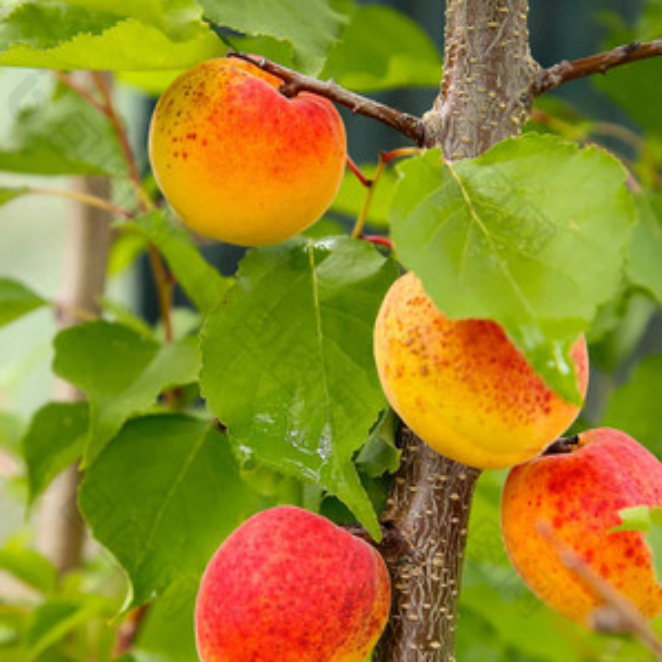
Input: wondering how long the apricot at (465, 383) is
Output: Best guess, 0.045 meters.
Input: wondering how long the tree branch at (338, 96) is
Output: Best guess, 0.048 meters.
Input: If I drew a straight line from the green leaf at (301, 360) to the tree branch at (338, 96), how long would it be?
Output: approx 0.063 meters
